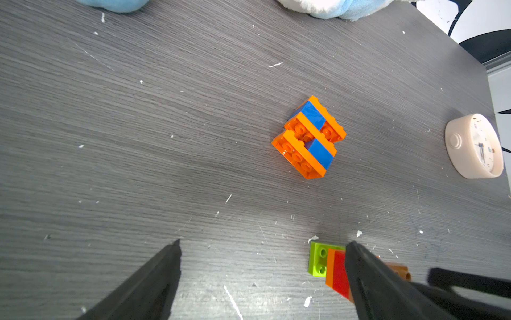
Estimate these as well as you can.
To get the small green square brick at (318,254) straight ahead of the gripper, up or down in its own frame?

down

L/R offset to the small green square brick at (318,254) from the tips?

6.7 cm to the right

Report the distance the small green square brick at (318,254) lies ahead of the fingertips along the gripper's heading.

6.9 cm

